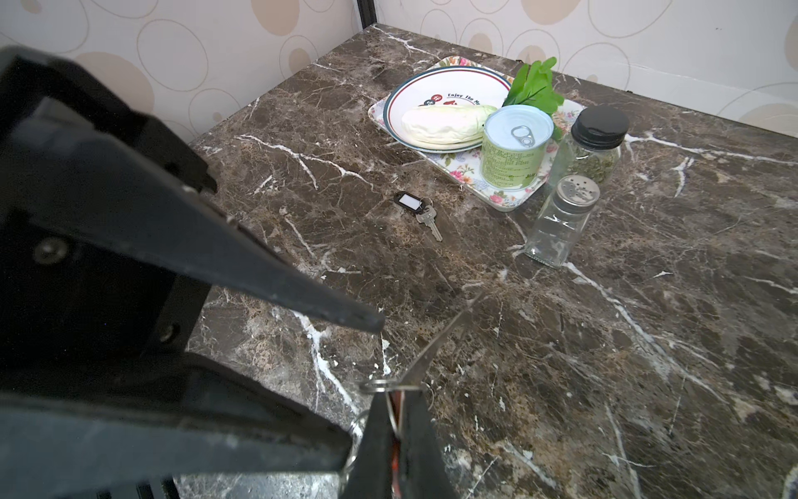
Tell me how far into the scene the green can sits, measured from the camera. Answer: About 32.0 cm.
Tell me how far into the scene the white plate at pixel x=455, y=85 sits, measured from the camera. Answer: About 47.0 cm.
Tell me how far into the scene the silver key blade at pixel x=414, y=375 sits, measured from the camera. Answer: About 26.2 cm.
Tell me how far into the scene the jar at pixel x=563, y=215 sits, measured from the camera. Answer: About 24.2 cm.
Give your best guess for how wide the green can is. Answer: About 7.0 cm.
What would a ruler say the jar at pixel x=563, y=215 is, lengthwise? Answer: About 8.8 cm.
